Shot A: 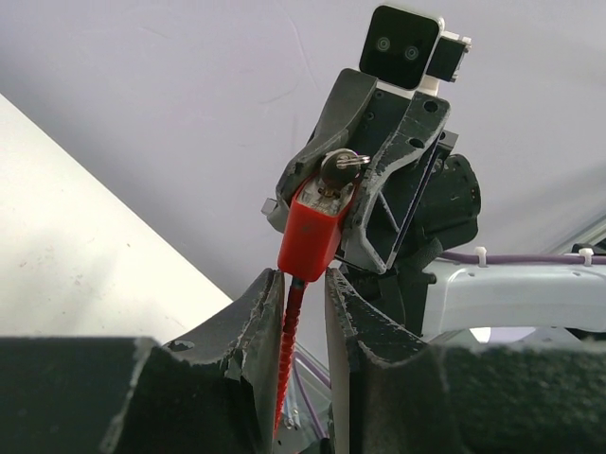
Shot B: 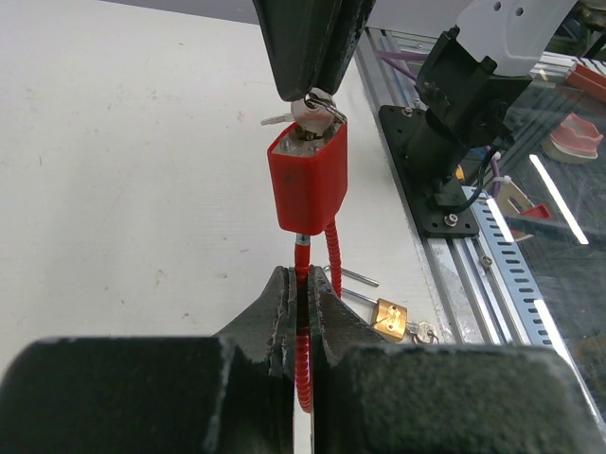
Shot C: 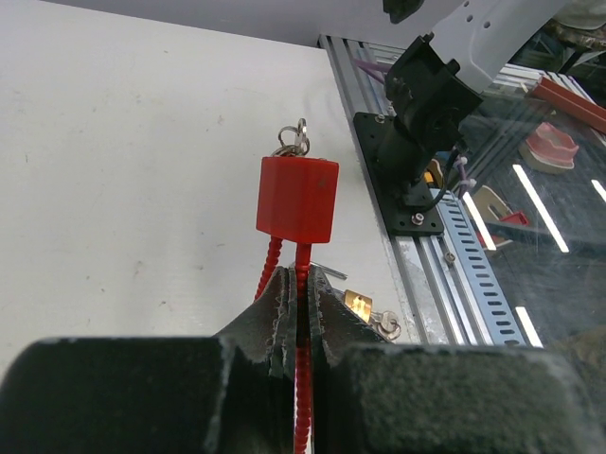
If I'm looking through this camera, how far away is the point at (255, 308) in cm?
9.8

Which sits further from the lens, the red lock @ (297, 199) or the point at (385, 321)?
point at (385, 321)

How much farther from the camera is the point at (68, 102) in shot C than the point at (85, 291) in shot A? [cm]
5.5

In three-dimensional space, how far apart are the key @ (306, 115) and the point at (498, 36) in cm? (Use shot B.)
26.1

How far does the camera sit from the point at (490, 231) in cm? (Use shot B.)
40.5

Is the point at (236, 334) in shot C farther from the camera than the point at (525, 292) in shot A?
no

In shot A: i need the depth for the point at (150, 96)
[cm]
49.5

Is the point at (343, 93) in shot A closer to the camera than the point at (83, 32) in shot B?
yes

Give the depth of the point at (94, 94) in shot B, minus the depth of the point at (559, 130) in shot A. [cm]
-19.8

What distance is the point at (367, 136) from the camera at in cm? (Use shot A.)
20.9

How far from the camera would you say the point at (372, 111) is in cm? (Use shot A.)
21.4

